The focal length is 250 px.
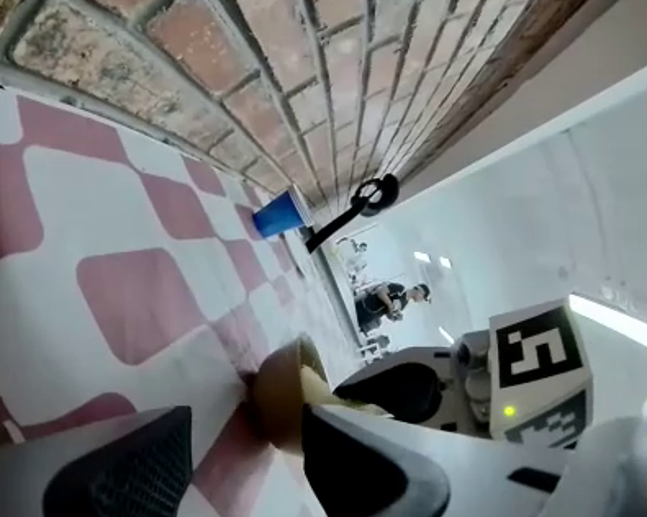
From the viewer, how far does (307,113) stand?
0.346 m

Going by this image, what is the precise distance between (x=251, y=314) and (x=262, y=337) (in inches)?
1.14

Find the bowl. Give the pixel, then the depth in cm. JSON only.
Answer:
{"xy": [279, 383], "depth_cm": 15.5}

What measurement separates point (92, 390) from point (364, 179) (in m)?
1.148

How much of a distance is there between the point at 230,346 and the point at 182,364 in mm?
62

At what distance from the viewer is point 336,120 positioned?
42.0 cm

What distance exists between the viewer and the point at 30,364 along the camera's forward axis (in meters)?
0.045

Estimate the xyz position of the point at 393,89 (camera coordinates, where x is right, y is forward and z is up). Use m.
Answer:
(0.131, 0.398, 0.283)

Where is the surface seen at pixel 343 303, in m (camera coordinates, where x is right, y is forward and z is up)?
(0.125, 1.532, -0.271)

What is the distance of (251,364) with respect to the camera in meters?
0.207

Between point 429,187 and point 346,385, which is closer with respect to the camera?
point 346,385

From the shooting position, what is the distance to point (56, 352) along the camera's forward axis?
57 millimetres

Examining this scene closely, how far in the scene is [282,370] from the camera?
0.161 m

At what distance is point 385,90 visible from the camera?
39.2cm

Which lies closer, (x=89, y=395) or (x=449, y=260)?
(x=89, y=395)

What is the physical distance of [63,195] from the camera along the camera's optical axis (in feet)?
0.280

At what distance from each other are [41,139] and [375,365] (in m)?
0.314

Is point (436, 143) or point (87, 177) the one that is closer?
point (87, 177)
